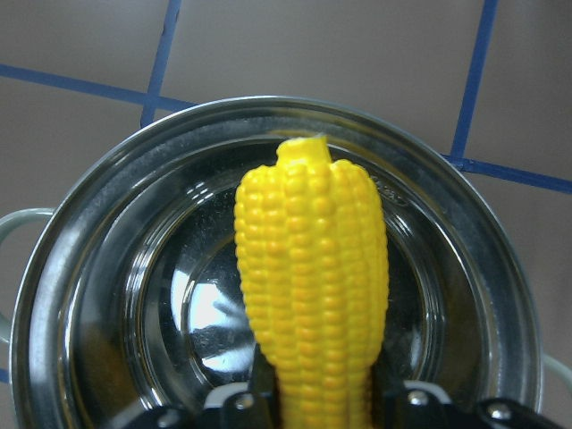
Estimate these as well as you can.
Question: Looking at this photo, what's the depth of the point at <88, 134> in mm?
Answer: 334 millimetres.

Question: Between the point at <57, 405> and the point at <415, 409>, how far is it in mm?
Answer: 169 millimetres.

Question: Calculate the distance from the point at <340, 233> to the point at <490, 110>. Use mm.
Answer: 252 millimetres.

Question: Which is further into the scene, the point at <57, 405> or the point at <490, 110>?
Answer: The point at <490, 110>.

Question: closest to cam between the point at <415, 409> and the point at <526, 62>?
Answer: The point at <415, 409>.

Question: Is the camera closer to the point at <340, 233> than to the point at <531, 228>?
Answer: Yes.

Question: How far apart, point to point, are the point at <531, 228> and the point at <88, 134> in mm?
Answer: 354 millimetres.

